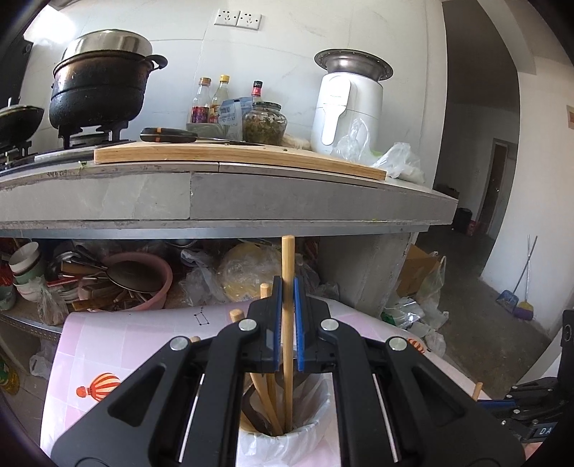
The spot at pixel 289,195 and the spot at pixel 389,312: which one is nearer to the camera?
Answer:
spot at pixel 289,195
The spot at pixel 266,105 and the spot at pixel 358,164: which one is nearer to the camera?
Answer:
spot at pixel 358,164
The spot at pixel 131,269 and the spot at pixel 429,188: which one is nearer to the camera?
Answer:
spot at pixel 131,269
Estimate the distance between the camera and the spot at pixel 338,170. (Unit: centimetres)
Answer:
31.3
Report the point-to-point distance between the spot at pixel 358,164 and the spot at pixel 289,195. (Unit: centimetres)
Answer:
13.6
